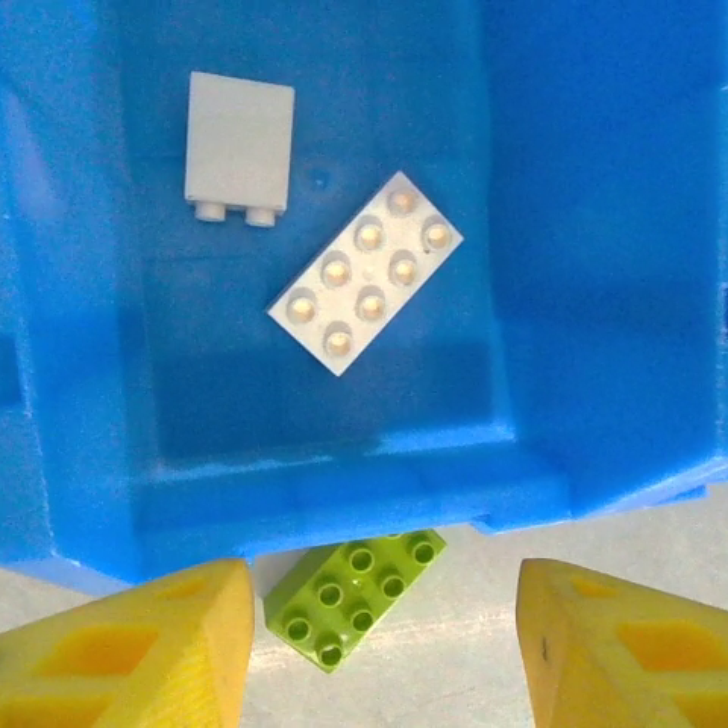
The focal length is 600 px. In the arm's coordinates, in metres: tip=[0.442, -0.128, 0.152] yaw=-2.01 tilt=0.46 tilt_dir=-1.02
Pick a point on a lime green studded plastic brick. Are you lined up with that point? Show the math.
Lime green studded plastic brick: at (343, 587)
Going straight down, the gripper lands at: (289, 440)
Gap right in the image ≈ 0.016 m
Gap up in the image ≈ -0.051 m
Image right, in the arm's axes = (cos(yaw), sin(yaw)) = (cos(-2.01), sin(-2.01)) = (-0.425, -0.905)
Image up, in the arm's axes = (-sin(yaw), cos(yaw)) = (0.905, -0.425)
Move = gap right × image right + gap up × image up = 0.016 × (-0.425, -0.905) + (-0.051) × (0.905, -0.425) = (-0.053, 0.007) m
New position = tip + move = (0.442, -0.128) + (-0.053, 0.007) = (0.389, -0.121) m
Distance to move = √((-0.053)² + 0.007²) = 0.053 m
Lined up (within 0.02 m)? 0.053 ≥ 0.02, so no
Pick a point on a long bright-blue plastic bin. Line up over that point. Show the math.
Long bright-blue plastic bin: at (595, 360)
Going straight down, the gripper lands at: (289, 440)
Gap right in the image ≈ 0.079 m
Gap up in the image ≈ 0.030 m
Image right, in the arm's axes = (cos(yaw), sin(yaw)) = (cos(-2.01), sin(-2.01)) = (-0.425, -0.905)
Image up, in the arm's axes = (-sin(yaw), cos(yaw)) = (0.905, -0.425)
Move = gap right × image right + gap up × image up = 0.079 × (-0.425, -0.905) + 0.030 × (0.905, -0.425) = (-0.006, -0.084) m
New position = tip + move = (0.442, -0.128) + (-0.006, -0.084) = (0.436, -0.212) m
Distance to move = √((-0.006)² + (-0.084)²) = 0.084 m
Lined up to begin with (within 0.02 m)? 0.084 ≥ 0.02, so no
